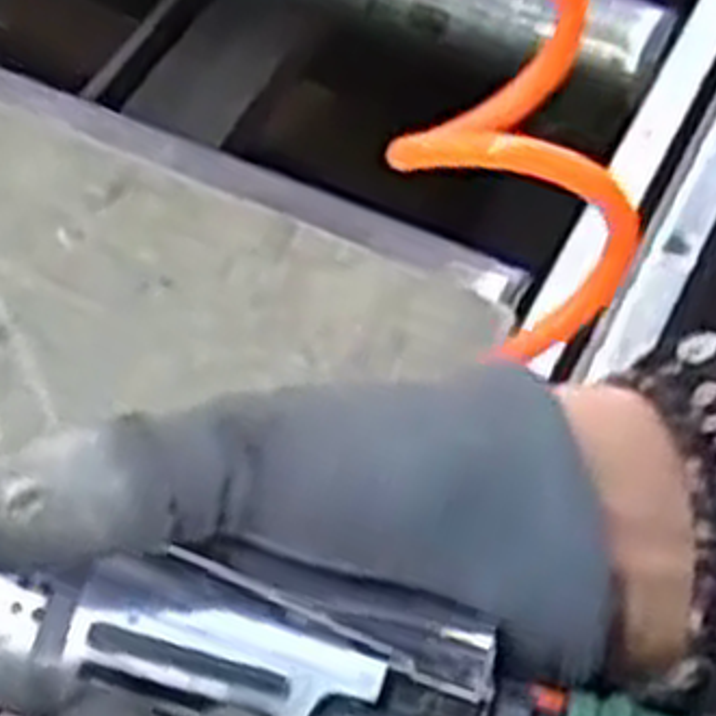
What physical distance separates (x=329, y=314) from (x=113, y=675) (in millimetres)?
244

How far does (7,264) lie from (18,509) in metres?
0.273

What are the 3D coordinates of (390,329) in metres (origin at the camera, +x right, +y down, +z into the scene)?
(0.010, -0.009, 0.549)

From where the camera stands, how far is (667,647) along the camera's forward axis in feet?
1.141

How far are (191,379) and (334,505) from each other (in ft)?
0.726

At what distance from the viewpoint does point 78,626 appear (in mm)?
322

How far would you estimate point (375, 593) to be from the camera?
1.063 feet

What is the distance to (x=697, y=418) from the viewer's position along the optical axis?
349 mm

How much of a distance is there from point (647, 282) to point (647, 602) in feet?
0.762

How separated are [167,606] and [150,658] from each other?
11mm

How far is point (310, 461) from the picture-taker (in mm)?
316

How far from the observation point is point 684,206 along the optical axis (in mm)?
580

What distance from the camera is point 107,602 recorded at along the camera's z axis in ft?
1.065

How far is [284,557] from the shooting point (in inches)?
12.56

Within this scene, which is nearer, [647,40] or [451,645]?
[451,645]

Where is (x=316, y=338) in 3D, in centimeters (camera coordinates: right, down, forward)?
(-1.3, -0.6, 54.2)

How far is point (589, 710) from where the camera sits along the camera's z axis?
0.324 m

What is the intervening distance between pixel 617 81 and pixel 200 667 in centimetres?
40.6

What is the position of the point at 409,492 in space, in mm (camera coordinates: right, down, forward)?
(9, 24, 319)
